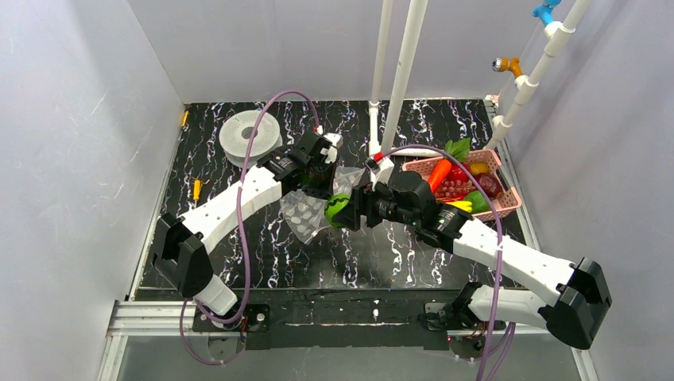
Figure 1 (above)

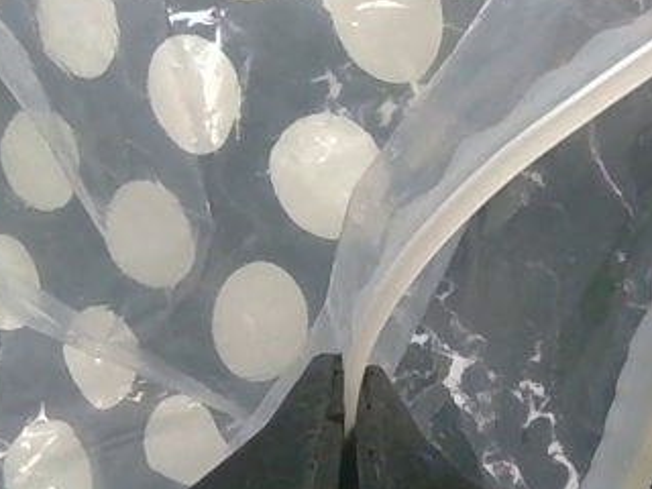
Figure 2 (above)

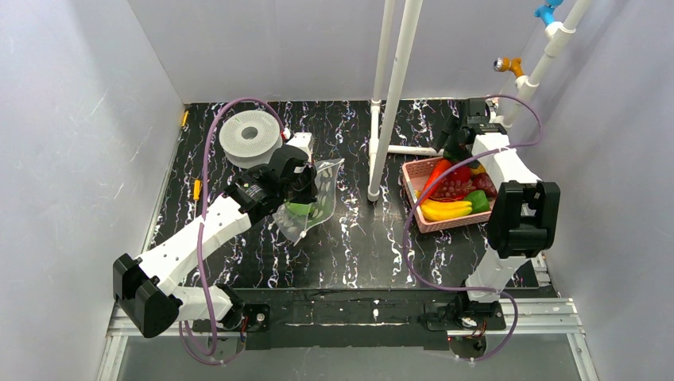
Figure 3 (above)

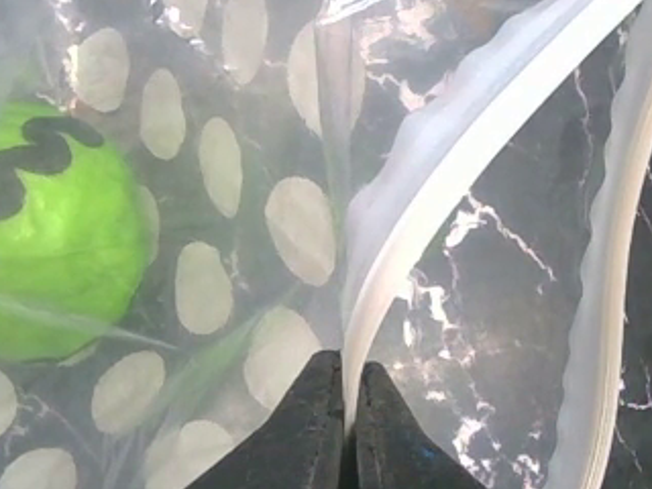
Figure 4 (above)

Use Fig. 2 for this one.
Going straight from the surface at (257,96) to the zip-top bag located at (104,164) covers 5 cm.
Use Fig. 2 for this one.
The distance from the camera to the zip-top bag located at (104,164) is 28 cm.
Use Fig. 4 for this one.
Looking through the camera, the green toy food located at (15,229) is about 26 cm away.
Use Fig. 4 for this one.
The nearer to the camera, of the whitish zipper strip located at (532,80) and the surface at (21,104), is the whitish zipper strip located at (532,80).
